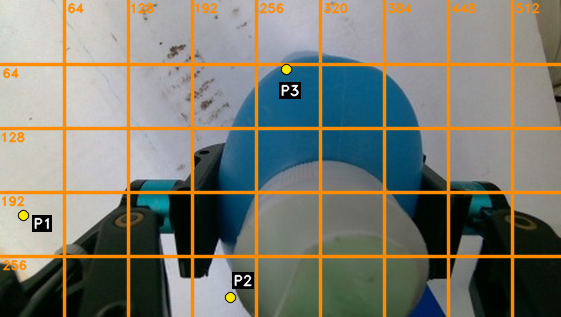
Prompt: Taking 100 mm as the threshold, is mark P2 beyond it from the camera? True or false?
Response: true

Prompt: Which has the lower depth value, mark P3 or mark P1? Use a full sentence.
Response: Of the two, mark P3 and mark P1, the one nearest the camera is mark P3.

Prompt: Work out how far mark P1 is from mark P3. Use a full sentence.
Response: Measured in 3D, the distance from mark P1 to mark P3 is 318 mm.

